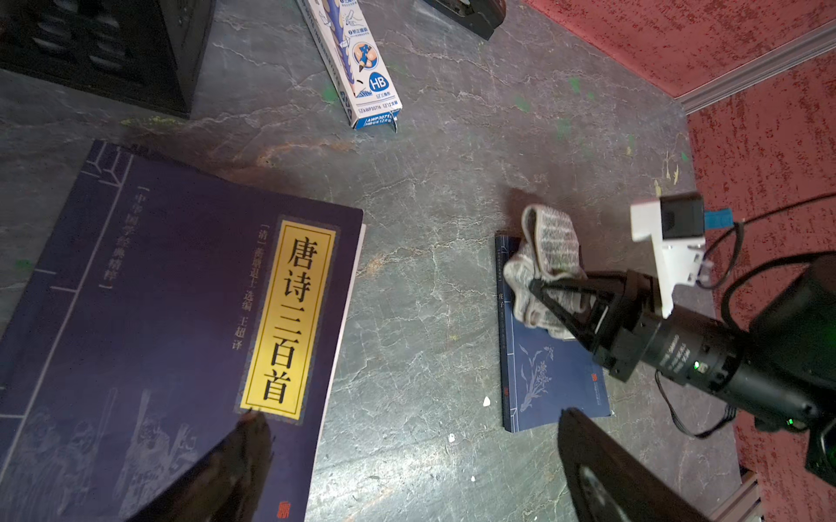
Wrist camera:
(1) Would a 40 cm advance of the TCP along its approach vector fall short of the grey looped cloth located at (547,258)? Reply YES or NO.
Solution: NO
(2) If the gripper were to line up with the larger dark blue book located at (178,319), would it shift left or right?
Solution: left
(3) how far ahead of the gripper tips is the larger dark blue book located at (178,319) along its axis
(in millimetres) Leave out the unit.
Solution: 53
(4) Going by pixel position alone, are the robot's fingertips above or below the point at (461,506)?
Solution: above
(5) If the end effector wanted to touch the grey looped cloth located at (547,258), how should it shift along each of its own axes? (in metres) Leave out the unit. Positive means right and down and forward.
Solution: +0.135, +0.046, +0.204
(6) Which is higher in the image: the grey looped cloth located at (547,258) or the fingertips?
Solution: the grey looped cloth located at (547,258)
